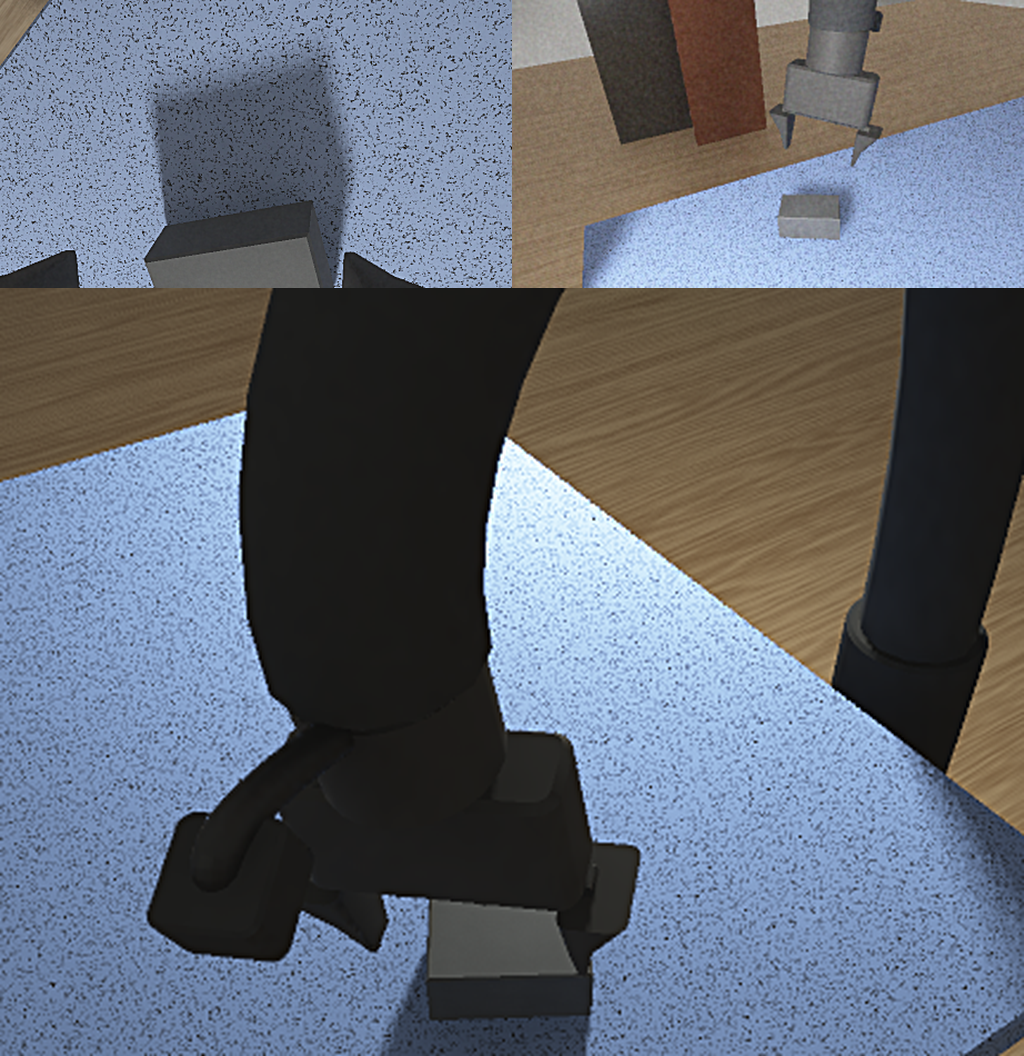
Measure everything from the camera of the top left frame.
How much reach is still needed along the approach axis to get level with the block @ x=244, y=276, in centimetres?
~5.1 centimetres
